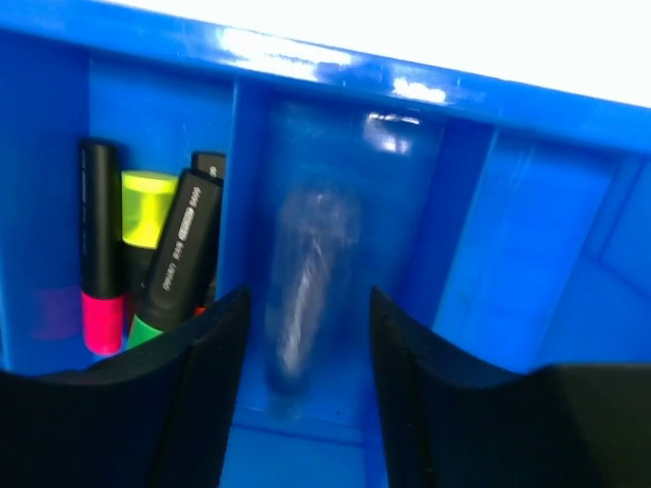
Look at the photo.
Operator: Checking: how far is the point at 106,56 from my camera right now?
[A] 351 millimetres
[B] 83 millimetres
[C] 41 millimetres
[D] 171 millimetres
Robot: D
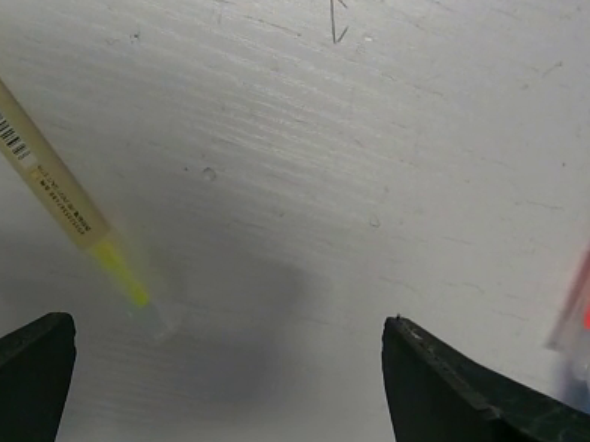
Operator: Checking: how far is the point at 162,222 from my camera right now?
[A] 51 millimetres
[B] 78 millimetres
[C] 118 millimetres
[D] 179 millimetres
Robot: D
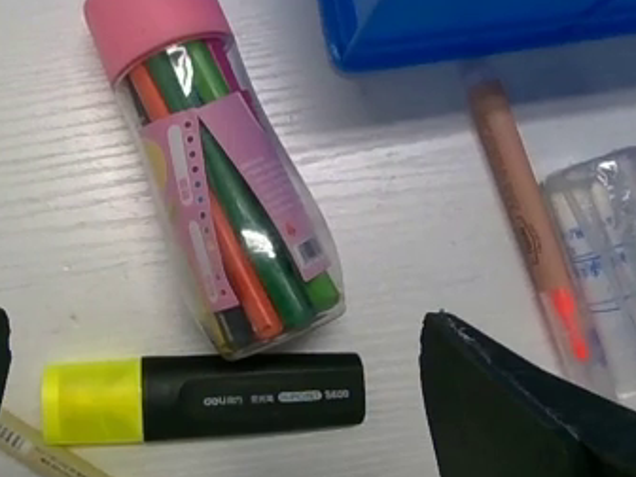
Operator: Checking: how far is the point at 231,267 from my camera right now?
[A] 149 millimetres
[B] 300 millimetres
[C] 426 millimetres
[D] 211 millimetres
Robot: D
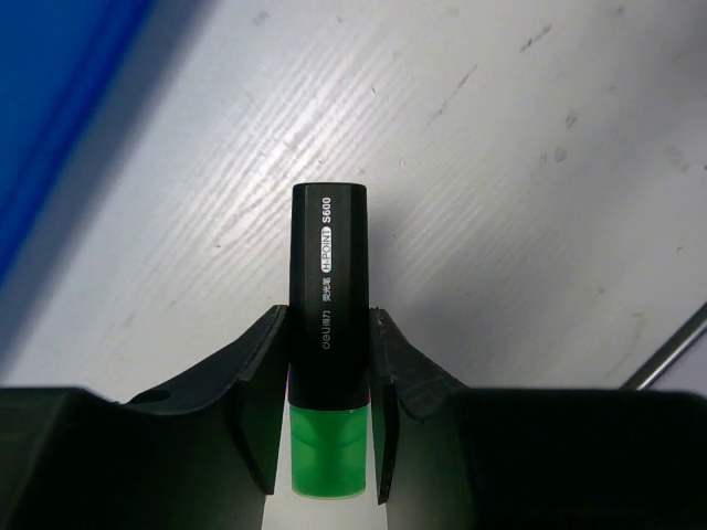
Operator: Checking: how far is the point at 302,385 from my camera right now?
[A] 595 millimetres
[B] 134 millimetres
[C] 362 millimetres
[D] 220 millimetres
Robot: B
